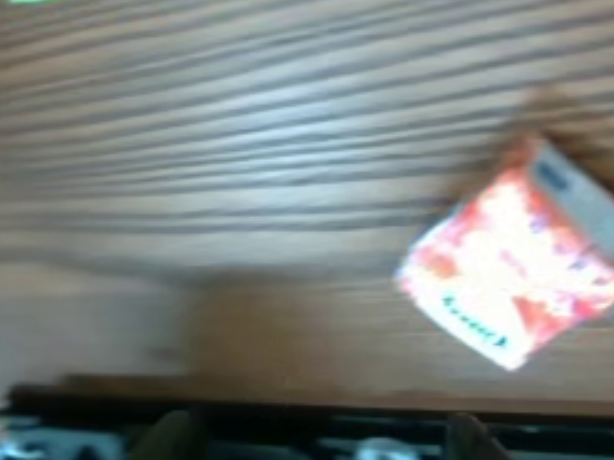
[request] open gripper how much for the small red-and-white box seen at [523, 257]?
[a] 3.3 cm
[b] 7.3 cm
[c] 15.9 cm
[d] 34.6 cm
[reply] [b]
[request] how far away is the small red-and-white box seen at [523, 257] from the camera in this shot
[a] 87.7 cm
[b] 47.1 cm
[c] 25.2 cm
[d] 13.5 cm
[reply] [c]
